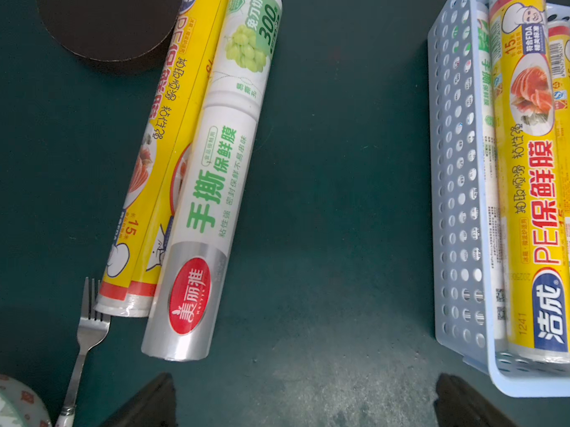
how far ahead along the gripper direction is the basket seen at (465, 192)
(in centimetres) Just the number. 15.7
In the photo, does the basket seen at (465, 192) appear to the left of the hand? Write 1 for yes and 0 for no. 0
From the wrist camera view, how far is the fork seen at (94, 321) from the fingertips? (in centimetres) Just the number. 22.6
Which vertical adjustment, up or down in the camera picture, aims the jaws straight at the basket seen at (465, 192)? up
